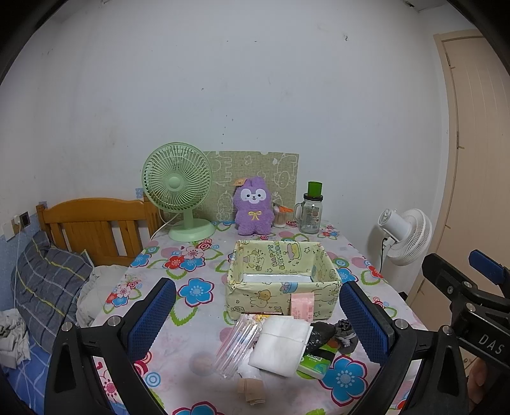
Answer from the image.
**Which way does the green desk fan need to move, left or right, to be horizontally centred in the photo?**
right

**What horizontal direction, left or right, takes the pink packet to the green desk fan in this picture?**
left

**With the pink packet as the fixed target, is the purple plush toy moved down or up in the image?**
down

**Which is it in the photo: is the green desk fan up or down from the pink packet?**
up

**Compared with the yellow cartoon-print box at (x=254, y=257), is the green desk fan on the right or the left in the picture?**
left

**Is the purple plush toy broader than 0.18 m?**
no

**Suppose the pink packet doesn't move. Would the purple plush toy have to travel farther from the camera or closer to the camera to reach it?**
closer

